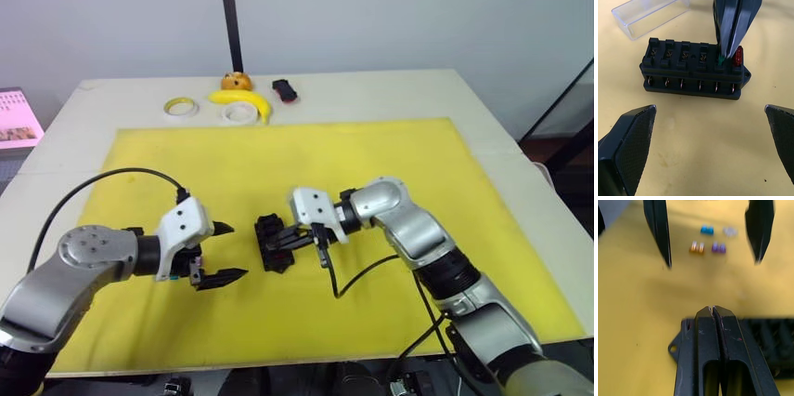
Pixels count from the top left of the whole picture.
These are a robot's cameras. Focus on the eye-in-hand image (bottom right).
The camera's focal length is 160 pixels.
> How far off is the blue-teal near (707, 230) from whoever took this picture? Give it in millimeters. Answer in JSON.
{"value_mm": 225}
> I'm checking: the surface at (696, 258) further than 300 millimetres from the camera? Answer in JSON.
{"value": false}
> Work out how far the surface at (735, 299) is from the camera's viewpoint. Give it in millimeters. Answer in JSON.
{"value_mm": 167}
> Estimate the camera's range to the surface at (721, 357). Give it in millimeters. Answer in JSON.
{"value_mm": 60}
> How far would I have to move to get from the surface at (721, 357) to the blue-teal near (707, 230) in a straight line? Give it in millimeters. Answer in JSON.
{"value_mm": 204}
